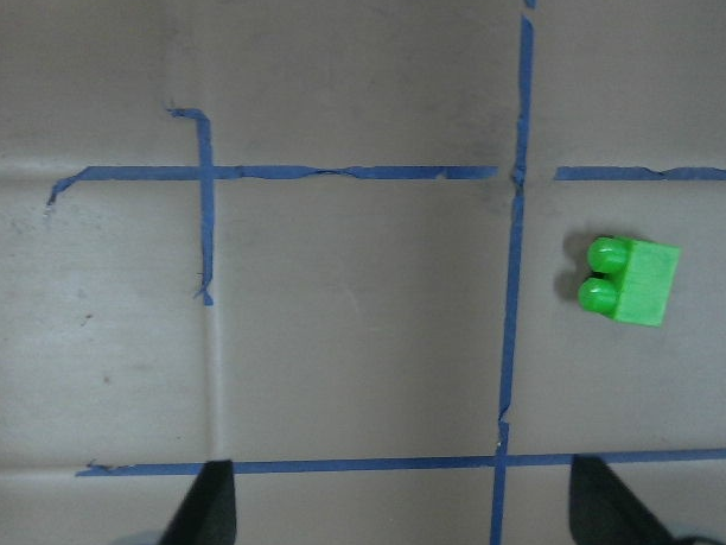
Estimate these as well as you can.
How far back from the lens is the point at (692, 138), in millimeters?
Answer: 430 mm
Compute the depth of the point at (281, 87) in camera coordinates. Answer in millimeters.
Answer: 405 mm
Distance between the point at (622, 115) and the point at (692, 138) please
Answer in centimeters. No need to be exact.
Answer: 6 cm
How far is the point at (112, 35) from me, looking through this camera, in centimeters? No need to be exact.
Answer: 39 cm
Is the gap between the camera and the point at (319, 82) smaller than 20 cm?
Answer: Nope
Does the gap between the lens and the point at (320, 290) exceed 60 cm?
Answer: Nope
